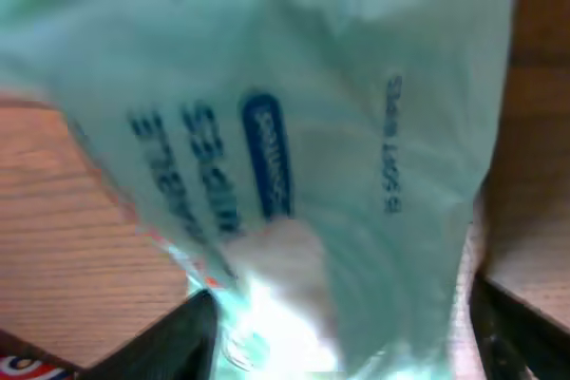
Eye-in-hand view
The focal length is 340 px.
The teal packet @ 318,158 lies roughly 4.8 centimetres from the fingertips.
